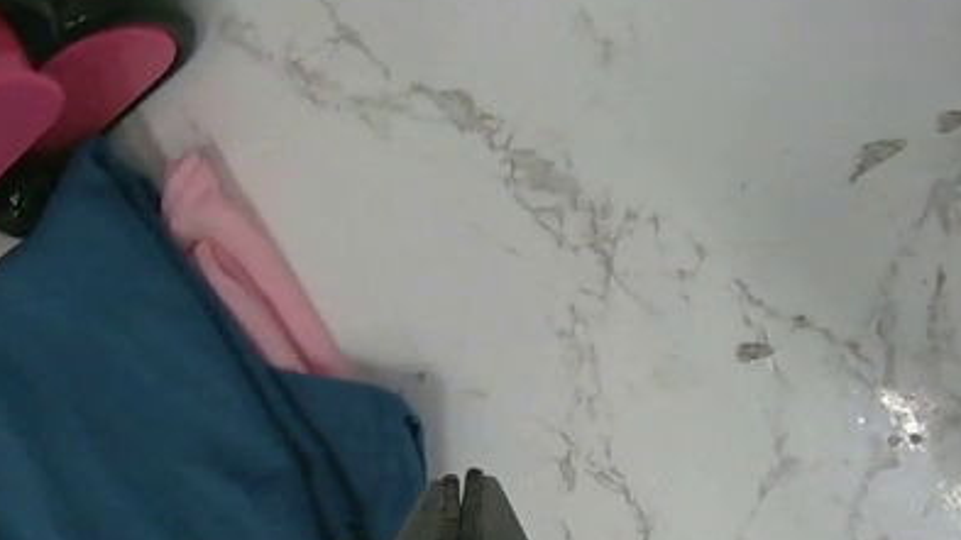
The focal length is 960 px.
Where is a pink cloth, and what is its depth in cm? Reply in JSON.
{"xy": [216, 228], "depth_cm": 34.5}
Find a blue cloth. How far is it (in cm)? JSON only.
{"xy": [150, 497], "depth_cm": 36.2}
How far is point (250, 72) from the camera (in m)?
0.340
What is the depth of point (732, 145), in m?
0.268
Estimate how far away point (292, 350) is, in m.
0.343
